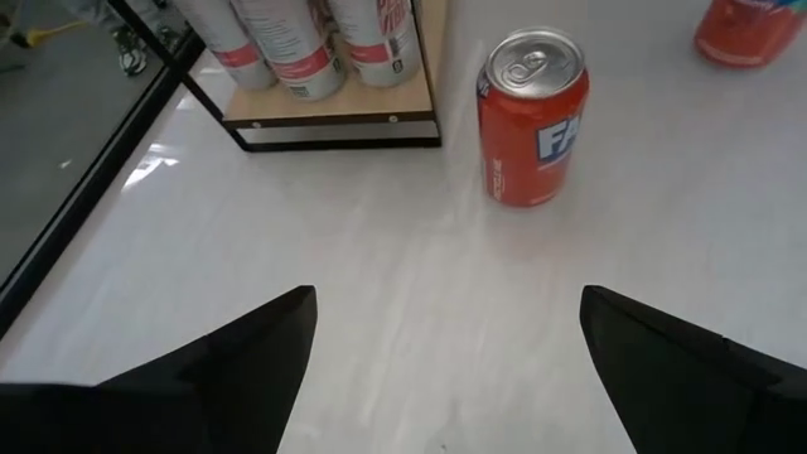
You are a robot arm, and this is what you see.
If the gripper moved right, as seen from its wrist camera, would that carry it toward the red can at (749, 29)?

yes

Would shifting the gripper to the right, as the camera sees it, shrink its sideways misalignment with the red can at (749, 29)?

yes

